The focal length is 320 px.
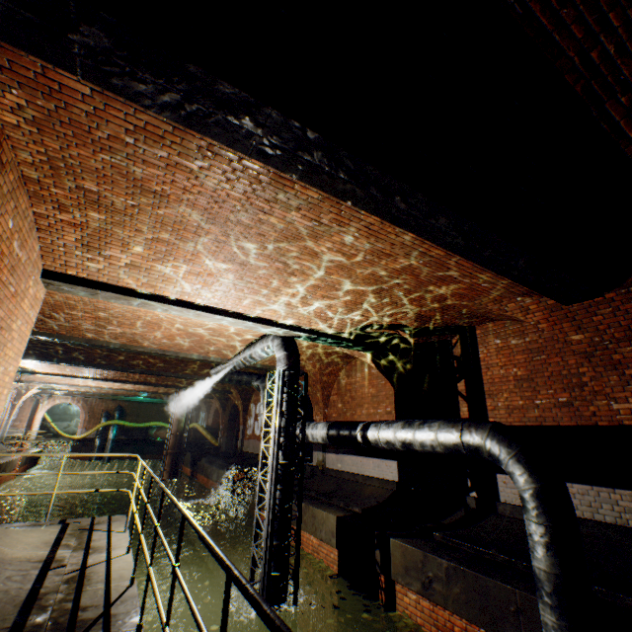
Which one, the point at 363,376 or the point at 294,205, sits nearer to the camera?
the point at 294,205

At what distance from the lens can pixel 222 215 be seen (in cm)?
441

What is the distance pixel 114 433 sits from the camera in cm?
2930

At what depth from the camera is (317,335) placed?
26.7ft

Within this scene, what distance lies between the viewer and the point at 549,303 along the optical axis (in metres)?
5.89

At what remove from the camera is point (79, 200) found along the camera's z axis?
426cm

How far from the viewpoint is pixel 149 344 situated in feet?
34.0

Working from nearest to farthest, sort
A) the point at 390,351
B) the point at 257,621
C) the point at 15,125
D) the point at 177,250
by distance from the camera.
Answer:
the point at 15,125, the point at 177,250, the point at 257,621, the point at 390,351

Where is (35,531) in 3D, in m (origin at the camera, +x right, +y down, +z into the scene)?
(-4.88, 3.74, 5.48)

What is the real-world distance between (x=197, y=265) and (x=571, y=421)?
7.75 metres

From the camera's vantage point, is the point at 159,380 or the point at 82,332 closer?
the point at 82,332

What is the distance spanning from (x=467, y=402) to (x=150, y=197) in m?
8.18

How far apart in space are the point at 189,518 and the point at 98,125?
3563 millimetres

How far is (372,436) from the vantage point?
7.00m

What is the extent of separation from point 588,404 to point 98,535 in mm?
9603

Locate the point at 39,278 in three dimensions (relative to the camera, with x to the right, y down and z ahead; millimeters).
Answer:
(-4722, -631, 5387)

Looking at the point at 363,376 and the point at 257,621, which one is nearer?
the point at 257,621

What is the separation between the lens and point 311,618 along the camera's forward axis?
814 cm

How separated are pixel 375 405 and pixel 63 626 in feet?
29.7

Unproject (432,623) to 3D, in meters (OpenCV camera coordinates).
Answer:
(2.00, 5.30, 5.45)

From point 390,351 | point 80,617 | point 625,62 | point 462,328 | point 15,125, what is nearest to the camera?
point 625,62

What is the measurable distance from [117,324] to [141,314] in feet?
4.29

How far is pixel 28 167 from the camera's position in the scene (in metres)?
3.73
